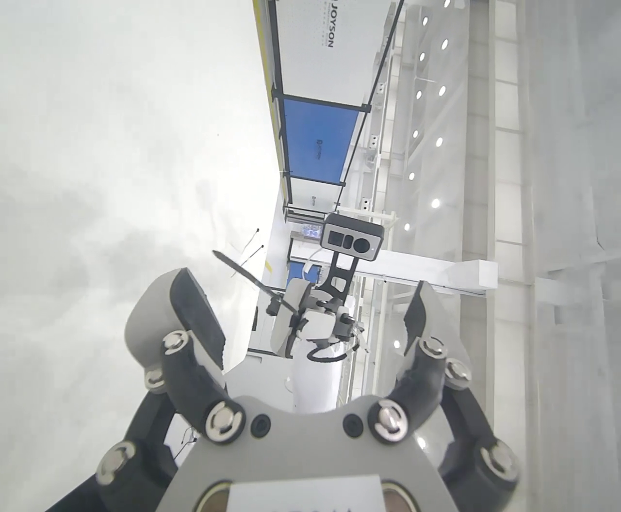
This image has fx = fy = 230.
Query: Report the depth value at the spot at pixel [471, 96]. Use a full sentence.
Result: In camera coordinates, the spot at pixel [471, 96] has a depth of 3.81 m.
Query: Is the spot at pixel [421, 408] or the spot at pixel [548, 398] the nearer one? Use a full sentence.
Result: The spot at pixel [421, 408] and the spot at pixel [548, 398] differ in depth, and the closer of them is the spot at pixel [421, 408].
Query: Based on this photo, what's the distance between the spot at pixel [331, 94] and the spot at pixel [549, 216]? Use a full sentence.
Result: The straight-line distance between the spot at pixel [331, 94] and the spot at pixel [549, 216] is 3.23 m.
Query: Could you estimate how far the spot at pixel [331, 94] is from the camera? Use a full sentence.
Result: Looking through the camera, the spot at pixel [331, 94] is about 2.13 m away.
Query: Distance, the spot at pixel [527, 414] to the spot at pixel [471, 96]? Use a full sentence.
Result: The actual distance between the spot at pixel [527, 414] and the spot at pixel [471, 96] is close to 5.16 m.
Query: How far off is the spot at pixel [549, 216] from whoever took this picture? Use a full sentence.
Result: The distance between the camera and the spot at pixel [549, 216] comes out to 2.84 m.
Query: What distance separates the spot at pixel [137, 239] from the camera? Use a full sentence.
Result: Relative to the camera, the spot at pixel [137, 239] sits at a depth of 0.19 m.
